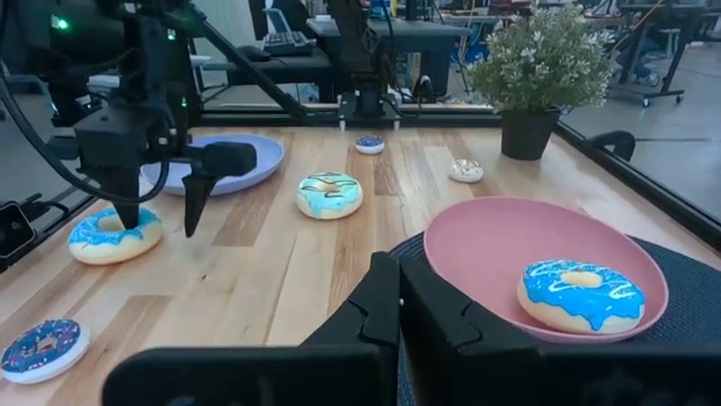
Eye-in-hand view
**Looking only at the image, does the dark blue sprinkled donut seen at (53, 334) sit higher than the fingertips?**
no

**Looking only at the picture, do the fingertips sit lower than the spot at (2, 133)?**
yes

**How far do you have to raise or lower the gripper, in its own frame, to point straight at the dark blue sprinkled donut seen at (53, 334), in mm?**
down 121 mm

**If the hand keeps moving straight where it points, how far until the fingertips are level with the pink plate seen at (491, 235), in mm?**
roughly 247 mm

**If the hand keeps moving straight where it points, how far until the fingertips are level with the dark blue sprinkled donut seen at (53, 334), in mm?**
roughly 112 mm

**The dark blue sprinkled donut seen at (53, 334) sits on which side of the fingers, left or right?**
left

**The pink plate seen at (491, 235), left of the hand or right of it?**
right

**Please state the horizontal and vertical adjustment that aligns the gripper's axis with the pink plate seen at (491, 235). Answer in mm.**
right 123 mm; down 107 mm

